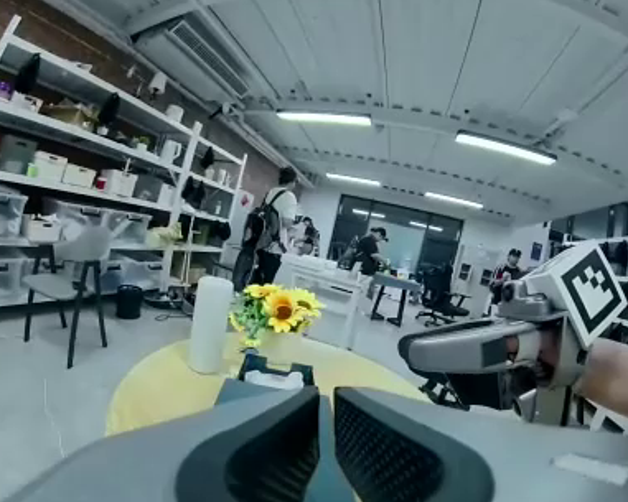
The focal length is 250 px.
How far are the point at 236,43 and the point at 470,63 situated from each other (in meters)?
2.383

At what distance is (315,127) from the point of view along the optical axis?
4182 mm

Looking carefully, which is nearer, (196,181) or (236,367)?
(236,367)

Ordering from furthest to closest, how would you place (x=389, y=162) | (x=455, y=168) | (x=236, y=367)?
(x=389, y=162)
(x=455, y=168)
(x=236, y=367)

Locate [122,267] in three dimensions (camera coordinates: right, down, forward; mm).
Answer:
(-1749, 130, 1960)

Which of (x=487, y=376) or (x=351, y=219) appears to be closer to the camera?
(x=487, y=376)

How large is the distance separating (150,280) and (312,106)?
10.009 feet

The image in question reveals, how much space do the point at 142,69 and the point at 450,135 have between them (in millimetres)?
3753

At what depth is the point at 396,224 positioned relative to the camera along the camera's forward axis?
518.4 centimetres

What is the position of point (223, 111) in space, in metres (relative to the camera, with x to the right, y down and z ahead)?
(-1.195, -1.863, 2.986)

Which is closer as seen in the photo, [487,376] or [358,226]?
[487,376]

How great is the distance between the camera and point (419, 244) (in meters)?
5.072

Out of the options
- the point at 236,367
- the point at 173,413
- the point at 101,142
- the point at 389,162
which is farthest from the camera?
the point at 389,162

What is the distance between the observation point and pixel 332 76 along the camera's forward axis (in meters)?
2.660

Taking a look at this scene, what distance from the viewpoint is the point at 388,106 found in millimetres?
2975

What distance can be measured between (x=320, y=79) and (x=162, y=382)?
133.86 inches

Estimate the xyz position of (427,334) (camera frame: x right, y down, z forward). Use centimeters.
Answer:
(9.4, 6.9, 18.8)

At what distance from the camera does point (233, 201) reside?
351.0 centimetres

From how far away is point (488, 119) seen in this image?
2.462 m

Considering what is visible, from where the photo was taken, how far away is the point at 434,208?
16.540ft

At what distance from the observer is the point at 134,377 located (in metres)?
0.326

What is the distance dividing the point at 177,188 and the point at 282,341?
2.647 meters

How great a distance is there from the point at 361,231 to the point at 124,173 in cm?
439.9
